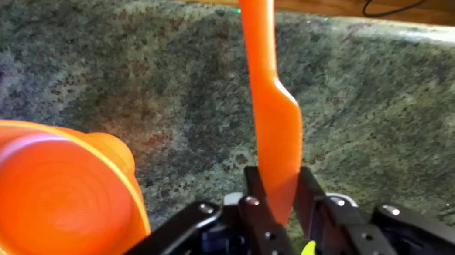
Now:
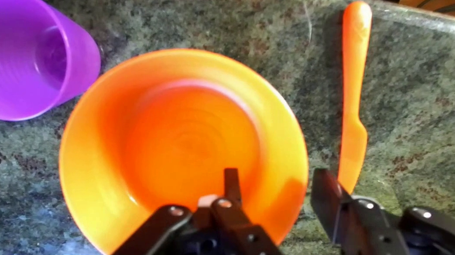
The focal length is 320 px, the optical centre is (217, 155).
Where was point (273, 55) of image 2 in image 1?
[154, 75]
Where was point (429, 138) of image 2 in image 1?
[327, 137]
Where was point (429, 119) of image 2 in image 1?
[323, 119]
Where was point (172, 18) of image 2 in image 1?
[44, 50]
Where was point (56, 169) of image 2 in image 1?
out of view
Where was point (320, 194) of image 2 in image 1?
on the gripper
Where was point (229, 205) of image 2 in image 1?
on the gripper
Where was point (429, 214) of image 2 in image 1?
on the gripper
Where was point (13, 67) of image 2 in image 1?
out of view
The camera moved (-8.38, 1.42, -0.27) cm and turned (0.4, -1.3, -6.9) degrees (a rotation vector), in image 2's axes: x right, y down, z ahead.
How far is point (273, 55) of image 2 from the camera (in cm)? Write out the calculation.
Match in image 1: (154, 75)
Lens distortion: small
Corrected for the turn = (154, 75) rotated by (-0.4, 1.3, 6.9) degrees = (171, 71)
Disparity in x = 171 − 273 = -102 px
Pixels from centre = 171 − 217 = -46 px
Depth = (focal length × move right − pixels from centre × move ahead) ÷ disparity = (320 × (-8.38) − (-46) × (-0.27)) ÷ (-102) = (-2681.6 − 12.42) ÷ (-102) = -2694.02 ÷ (-102) = 26.4 cm
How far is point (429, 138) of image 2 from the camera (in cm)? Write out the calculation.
Match in image 1: (327, 137)
Lens distortion: small
Corrected for the turn = (327, 137) rotated by (-0.4, 1.3, 6.9) degrees = (336, 153)
Disparity in x = 336 − 429 = -93 px
Pixels from centre = 336 − 217 = 119 px
Depth = (focal length × move right − pixels from centre × move ahead) ÷ disparity = (320 × (-8.38) − 119 × (-0.27)) ÷ (-93) = (-2681.6 − (-32.13)) ÷ (-93) = -2649.47 ÷ (-93) = 28.5 cm
